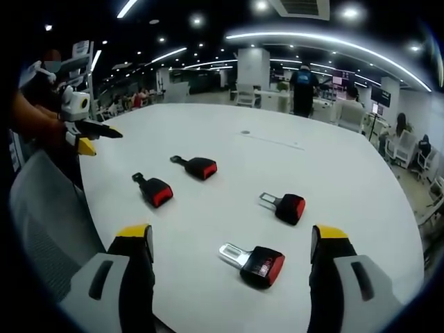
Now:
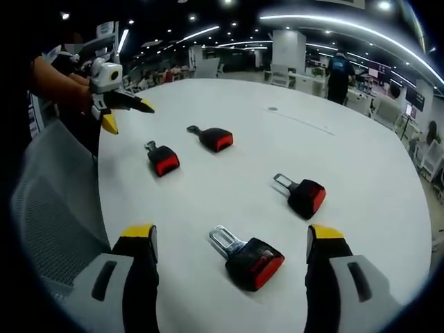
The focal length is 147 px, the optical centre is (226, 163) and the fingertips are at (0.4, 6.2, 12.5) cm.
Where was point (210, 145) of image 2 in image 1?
[197, 174]
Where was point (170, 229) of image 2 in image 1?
[181, 252]
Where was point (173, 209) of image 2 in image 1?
[179, 235]
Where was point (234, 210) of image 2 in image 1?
[233, 228]
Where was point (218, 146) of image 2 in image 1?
[205, 175]
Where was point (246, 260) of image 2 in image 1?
[256, 265]
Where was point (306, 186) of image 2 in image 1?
[288, 199]
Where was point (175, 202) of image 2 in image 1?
[178, 229]
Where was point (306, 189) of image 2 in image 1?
[289, 202]
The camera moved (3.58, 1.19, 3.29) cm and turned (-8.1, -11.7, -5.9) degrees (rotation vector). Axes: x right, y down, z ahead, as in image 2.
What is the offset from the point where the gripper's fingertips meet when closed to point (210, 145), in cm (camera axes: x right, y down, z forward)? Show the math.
In image 1: (197, 174)
Lens distortion: small
Without the rotation = (197, 174) rotated by (8.1, 11.7, 5.9) degrees = (227, 152)
Shift in x = 227 - 210 = 17 px
Pixels from centre = 227 - 226 = 1 px
Depth = (focal length * move right - pixels from centre * move ahead) / shift = (147 * 3.58 - 1 * 3.29) / 17 = (526.26 - 3.29) / 17 = 522.97 / 17 = 30.8 cm
Right of the camera = (x - centre x) * depth / focal length = (210 - 226) * 30.8 / 147 = -3.4 cm
Down from the camera = (y - centre y) * depth / focal length = (145 - 163) * 30.8 / 147 = -3.8 cm
From the fingertips = (right, down, depth) - fingertips = (-3.4, -3.8, 30.8) - (0.4, 6.2, 12.5) = (-3.8, -10.0, 18.3) cm
Between the fingers? no
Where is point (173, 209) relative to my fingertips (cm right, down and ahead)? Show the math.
In image 1: (179, 235)
Lens distortion: too large to triangulate
Estimated depth: about 19.8 cm
Right of the camera: about -7.8 cm
Down from the camera: about 6.8 cm
From the fingertips = (right, down, depth) - fingertips = (-7.8, 6.8, 19.8) - (0.4, 6.2, 12.5) = (-8.2, 0.6, 7.3) cm
Between the fingers? no
